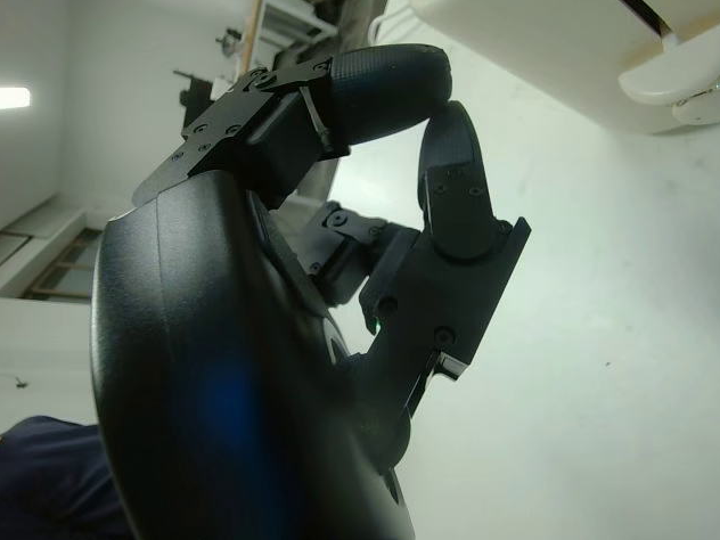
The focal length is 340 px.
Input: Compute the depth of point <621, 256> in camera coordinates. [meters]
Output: 0.201
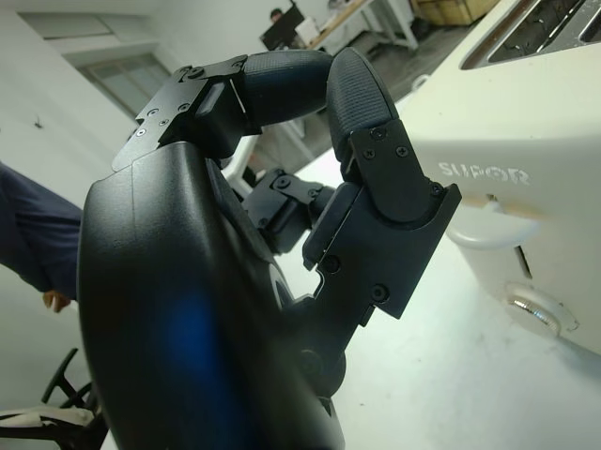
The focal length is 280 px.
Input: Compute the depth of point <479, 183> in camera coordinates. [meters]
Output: 0.118
